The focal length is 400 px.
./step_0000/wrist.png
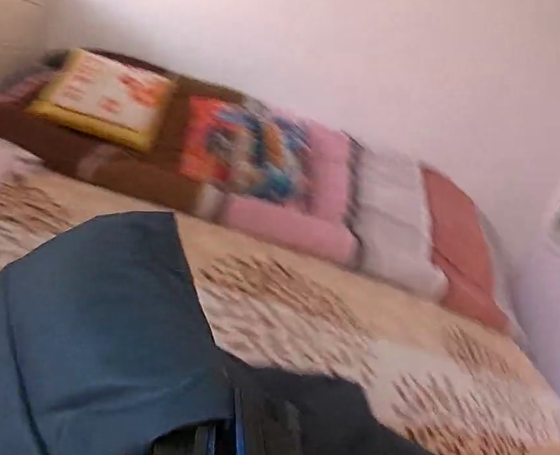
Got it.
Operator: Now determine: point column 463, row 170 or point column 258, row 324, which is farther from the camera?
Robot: point column 463, row 170
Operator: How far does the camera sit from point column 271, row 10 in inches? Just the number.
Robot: 53.6
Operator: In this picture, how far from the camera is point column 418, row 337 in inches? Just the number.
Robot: 35.1
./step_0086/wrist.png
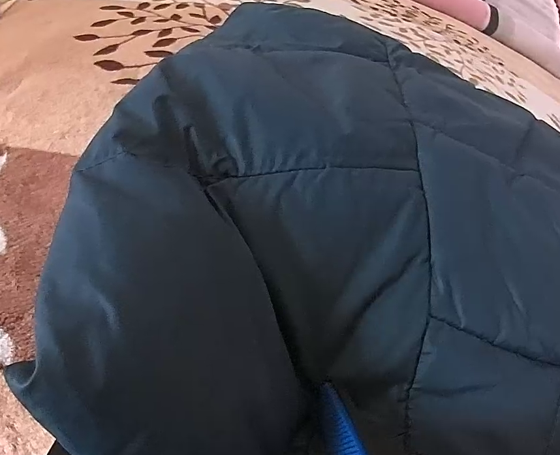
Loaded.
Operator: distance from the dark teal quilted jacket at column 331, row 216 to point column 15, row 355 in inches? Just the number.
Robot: 5.7
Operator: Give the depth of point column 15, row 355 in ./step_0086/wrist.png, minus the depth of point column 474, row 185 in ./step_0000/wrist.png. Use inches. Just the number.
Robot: -63.7
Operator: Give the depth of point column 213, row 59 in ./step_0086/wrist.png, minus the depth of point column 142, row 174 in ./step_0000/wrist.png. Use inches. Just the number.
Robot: -31.5
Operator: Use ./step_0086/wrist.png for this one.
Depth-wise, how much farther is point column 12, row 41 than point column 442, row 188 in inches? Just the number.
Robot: 7.0
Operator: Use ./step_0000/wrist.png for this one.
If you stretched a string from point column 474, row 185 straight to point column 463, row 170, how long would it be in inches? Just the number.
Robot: 4.3
